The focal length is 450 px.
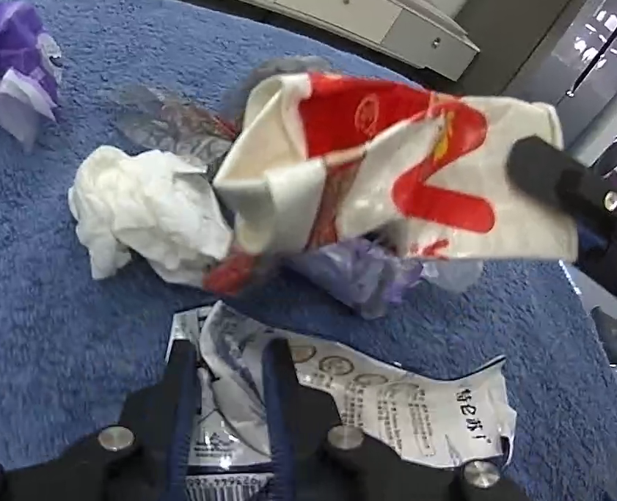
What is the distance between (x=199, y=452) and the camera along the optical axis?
10.5 cm

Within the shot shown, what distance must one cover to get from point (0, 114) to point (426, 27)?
6.744 ft

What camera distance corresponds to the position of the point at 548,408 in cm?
23.0

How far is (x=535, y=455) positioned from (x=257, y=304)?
0.563ft

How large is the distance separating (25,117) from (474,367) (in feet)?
0.75

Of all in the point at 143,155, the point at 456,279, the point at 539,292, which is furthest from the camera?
the point at 539,292

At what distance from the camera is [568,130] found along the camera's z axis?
231.8 centimetres

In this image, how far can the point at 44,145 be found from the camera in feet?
0.51

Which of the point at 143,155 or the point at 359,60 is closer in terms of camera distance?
the point at 143,155

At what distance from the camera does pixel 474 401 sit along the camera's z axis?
0.15 metres

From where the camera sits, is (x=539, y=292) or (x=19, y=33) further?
(x=539, y=292)

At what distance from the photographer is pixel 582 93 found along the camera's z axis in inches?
81.69

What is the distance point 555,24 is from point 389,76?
1.90 m

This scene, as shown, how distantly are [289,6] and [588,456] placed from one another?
1689 millimetres

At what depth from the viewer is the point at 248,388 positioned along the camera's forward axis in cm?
11.7

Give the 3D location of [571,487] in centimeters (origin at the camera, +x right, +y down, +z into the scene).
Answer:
(15.8, 13.4, 20.2)

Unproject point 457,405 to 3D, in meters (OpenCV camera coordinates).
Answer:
(0.053, 0.053, 0.144)

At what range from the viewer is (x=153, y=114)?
184 mm

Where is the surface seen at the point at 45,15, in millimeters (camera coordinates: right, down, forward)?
(-150, -141, 206)

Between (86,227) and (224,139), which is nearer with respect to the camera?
(86,227)

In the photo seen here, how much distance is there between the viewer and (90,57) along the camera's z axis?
0.20m

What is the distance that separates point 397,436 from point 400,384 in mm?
19

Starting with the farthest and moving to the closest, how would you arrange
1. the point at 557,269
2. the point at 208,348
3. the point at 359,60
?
the point at 359,60, the point at 557,269, the point at 208,348
